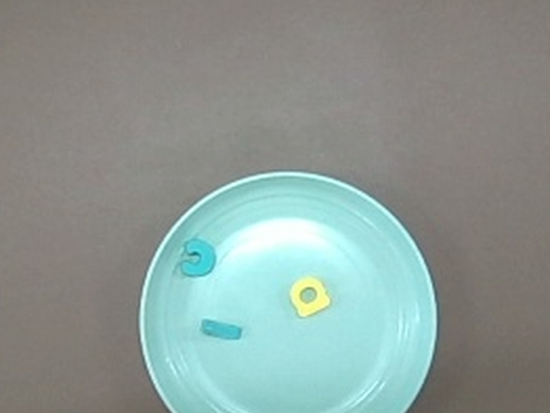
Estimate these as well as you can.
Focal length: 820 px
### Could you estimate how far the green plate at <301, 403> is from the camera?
~0.56 m

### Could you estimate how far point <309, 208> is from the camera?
~0.57 m

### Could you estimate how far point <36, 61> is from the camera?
~0.58 m

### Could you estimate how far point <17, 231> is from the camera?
~0.57 m

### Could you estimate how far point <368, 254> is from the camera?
~0.56 m

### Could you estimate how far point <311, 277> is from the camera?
~0.56 m

